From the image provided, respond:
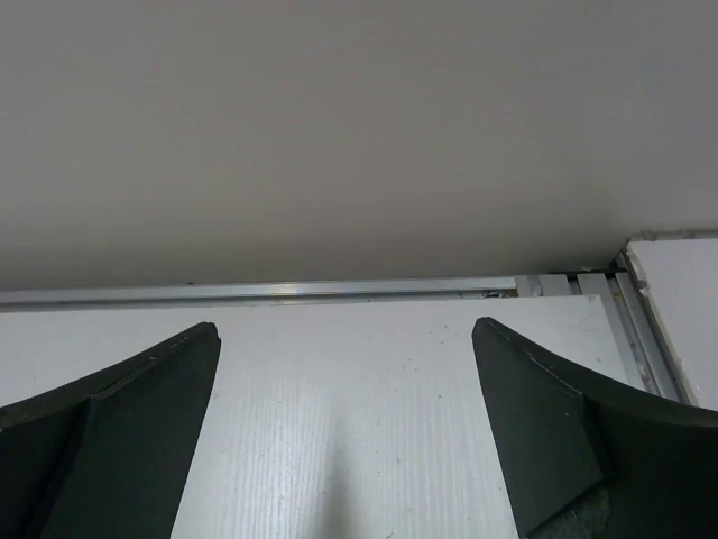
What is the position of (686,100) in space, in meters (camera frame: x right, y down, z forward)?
(0.192, -0.102, 0.259)

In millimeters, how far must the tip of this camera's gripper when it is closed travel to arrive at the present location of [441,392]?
148

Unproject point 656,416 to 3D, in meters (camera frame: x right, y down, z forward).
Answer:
(0.045, 0.022, 0.067)

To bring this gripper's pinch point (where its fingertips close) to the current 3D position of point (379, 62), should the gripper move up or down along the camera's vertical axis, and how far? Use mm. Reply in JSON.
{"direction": "up", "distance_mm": 130}

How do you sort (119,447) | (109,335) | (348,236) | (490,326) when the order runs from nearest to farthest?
(119,447), (490,326), (109,335), (348,236)

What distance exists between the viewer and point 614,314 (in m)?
0.32

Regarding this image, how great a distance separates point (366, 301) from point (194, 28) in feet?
0.65

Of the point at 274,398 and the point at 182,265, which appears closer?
the point at 274,398

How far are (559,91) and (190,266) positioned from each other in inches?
11.77

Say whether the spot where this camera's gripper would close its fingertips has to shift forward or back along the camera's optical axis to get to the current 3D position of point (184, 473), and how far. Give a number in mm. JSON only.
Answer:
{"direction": "back", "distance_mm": 29}

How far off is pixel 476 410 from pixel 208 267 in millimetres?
240

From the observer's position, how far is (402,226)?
1.115 ft

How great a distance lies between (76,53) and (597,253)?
383 millimetres

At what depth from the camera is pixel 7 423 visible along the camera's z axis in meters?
0.07

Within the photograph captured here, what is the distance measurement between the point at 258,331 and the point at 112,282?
171 millimetres

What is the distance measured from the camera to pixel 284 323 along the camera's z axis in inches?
11.87

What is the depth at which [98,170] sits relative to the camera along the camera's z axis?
0.29 m

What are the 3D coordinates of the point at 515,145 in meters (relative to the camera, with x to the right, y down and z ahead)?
(0.098, -0.081, 0.282)

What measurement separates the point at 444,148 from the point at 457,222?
0.241 feet

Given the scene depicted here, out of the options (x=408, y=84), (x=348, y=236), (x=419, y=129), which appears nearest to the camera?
(x=408, y=84)

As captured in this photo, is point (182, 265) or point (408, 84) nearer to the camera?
point (408, 84)

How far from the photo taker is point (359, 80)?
0.24m

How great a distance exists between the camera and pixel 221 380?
28.0 centimetres

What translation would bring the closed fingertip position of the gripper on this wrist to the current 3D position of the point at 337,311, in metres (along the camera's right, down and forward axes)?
(-0.011, 0.008, 0.158)

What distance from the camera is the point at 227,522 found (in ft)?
0.77

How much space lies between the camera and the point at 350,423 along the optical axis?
0.867ft
